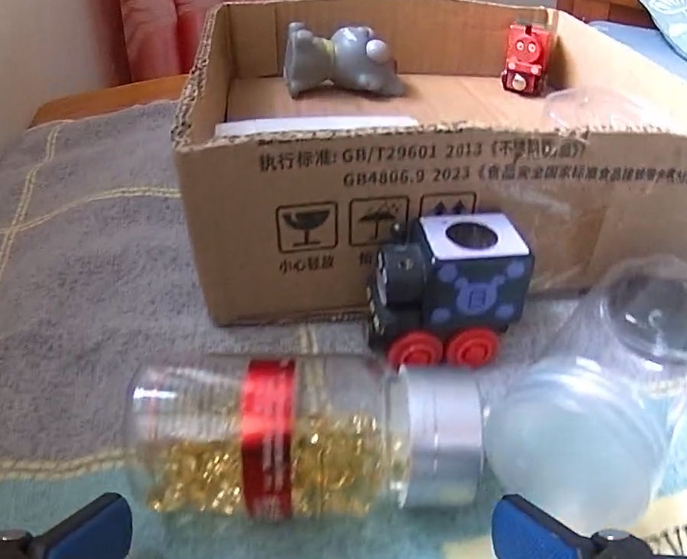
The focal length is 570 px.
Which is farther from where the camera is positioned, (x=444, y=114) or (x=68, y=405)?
(x=444, y=114)

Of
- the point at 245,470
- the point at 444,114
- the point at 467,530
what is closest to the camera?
the point at 245,470

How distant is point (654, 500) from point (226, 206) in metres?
0.172

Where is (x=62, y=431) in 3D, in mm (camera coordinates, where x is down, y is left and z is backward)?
(51, 98, -178)

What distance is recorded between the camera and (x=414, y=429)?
0.139 metres

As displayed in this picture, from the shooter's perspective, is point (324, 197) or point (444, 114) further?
point (444, 114)

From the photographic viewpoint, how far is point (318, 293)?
21.2cm

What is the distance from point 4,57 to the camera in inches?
13.87

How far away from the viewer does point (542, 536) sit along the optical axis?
0.345ft

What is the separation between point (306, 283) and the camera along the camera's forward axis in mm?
207

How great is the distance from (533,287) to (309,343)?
0.095m

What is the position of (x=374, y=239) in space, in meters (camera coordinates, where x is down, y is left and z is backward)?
(-0.014, -0.011, -0.200)

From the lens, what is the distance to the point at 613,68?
32.8 cm

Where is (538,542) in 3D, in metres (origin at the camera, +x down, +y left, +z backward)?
(0.054, -0.042, -0.107)

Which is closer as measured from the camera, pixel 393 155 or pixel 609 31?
pixel 393 155

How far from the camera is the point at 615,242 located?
0.218 meters

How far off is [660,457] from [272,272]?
140mm

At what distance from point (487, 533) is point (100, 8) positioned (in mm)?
692

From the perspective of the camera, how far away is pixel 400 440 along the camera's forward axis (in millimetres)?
138

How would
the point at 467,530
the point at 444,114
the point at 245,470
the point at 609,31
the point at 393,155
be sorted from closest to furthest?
the point at 245,470, the point at 467,530, the point at 393,155, the point at 444,114, the point at 609,31

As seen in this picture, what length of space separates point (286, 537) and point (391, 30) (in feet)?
1.158

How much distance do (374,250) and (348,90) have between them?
20.6 cm

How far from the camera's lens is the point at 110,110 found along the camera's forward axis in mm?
394
